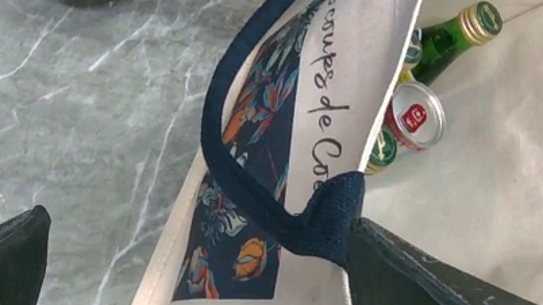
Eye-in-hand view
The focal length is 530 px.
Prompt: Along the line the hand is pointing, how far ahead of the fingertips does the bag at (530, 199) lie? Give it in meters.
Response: About 0.117m.

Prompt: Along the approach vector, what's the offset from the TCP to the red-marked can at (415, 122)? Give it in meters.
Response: About 0.183m.

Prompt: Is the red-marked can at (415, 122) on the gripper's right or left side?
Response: Right.

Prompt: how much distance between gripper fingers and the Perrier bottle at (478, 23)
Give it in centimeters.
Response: About 29.8cm.

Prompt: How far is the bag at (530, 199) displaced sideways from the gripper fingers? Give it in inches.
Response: Right 8.1in.

